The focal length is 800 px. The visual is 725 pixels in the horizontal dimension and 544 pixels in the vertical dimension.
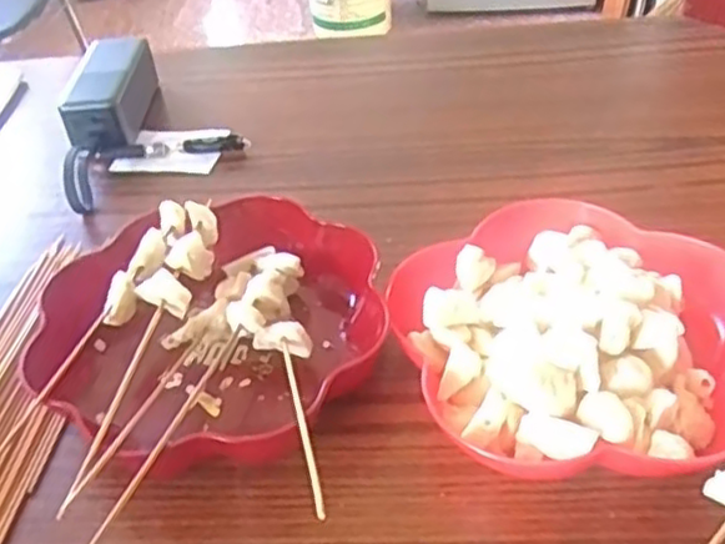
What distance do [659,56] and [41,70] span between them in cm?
59.5

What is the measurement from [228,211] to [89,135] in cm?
19.4

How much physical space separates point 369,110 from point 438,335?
1.094 ft

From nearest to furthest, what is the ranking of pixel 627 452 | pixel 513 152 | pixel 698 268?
pixel 627 452 < pixel 698 268 < pixel 513 152

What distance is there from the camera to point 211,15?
2.629 meters

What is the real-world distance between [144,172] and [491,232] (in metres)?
0.304

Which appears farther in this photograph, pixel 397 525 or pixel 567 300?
pixel 567 300

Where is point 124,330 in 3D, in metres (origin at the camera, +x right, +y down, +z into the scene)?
(-0.145, 0.035, 0.486)

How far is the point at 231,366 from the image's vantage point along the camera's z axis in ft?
1.585

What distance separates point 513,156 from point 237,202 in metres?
0.240

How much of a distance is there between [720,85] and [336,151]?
332 mm

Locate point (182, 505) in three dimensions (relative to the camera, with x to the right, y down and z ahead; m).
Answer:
(-0.094, 0.122, 0.420)

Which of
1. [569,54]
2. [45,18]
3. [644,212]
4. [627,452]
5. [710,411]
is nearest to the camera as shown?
[627,452]

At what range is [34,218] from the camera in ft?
2.568

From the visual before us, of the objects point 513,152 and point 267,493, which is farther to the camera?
point 513,152

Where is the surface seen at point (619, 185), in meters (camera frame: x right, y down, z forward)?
(0.192, -0.065, 0.606)

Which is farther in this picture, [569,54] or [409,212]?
[569,54]

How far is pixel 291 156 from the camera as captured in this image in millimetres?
678

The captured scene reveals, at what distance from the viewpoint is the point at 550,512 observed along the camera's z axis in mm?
402

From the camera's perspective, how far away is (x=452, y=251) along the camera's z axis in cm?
50.7

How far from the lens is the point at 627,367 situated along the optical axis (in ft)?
1.386

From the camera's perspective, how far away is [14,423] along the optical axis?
18.19 inches

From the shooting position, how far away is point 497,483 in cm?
41.7
